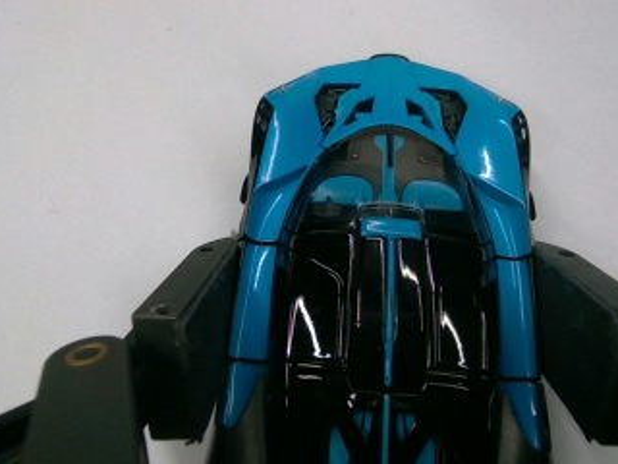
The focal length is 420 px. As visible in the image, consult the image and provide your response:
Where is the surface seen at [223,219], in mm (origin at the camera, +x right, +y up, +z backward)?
(-24, 4, -120)

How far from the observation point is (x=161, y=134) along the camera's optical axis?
13.2cm

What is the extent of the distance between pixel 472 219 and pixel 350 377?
0.126 ft

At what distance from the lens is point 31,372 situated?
10.9 centimetres

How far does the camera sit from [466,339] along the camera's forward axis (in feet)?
0.24

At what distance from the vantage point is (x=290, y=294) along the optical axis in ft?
0.26

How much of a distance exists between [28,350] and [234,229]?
60 mm

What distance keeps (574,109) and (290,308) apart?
0.366ft

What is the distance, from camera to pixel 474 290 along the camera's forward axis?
0.247 feet

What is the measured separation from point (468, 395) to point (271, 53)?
0.12m

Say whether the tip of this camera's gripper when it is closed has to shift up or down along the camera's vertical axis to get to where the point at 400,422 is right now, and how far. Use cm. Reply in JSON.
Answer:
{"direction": "down", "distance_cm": 2.5}

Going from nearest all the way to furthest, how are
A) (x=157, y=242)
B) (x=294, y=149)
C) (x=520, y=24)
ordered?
(x=294, y=149), (x=157, y=242), (x=520, y=24)

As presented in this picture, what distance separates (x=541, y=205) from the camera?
11.5cm

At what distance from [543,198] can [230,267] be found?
91mm

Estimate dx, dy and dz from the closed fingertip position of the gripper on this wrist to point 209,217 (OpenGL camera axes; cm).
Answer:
(-4.4, 1.1, -0.9)

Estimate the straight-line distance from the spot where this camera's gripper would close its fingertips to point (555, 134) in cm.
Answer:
7.0

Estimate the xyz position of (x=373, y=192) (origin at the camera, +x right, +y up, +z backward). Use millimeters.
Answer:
(13, 8, -84)

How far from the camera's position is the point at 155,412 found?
0.07 meters

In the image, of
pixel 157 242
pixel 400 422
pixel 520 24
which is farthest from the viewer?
pixel 520 24

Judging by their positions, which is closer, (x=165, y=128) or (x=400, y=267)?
(x=400, y=267)

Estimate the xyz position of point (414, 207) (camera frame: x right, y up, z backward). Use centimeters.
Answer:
(2.1, 0.5, -8.2)

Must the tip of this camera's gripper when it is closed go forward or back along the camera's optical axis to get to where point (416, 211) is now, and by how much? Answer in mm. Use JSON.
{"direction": "back", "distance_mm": 31}

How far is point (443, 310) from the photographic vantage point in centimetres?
7.3

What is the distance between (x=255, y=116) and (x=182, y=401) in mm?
59

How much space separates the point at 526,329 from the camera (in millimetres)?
72

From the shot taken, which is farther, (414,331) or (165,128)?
(165,128)

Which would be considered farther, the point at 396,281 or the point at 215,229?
the point at 215,229
